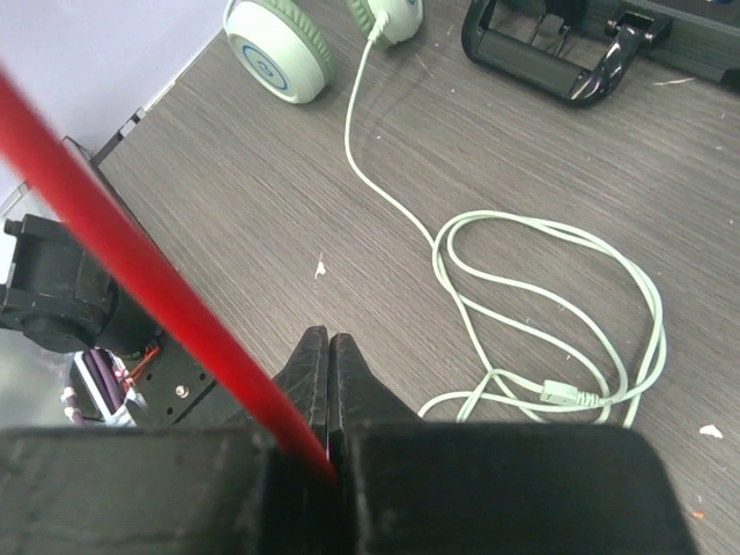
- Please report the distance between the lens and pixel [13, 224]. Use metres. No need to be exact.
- Roughly 0.31 m.
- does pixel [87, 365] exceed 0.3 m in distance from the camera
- yes
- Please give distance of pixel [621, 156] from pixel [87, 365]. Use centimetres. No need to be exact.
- It's about 49 cm.
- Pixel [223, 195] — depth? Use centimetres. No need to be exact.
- I'd say 48 cm.
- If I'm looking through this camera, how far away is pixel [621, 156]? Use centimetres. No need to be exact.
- Roughly 36 cm from the viewpoint.
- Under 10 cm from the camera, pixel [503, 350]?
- no
